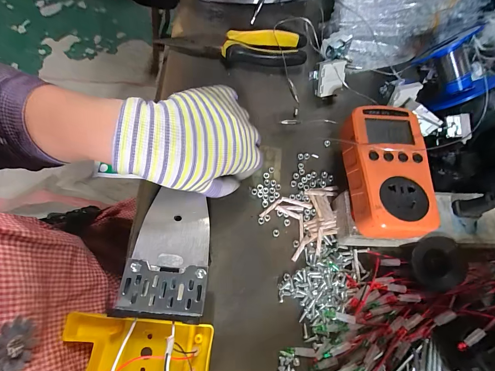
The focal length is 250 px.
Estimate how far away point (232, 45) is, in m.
0.319
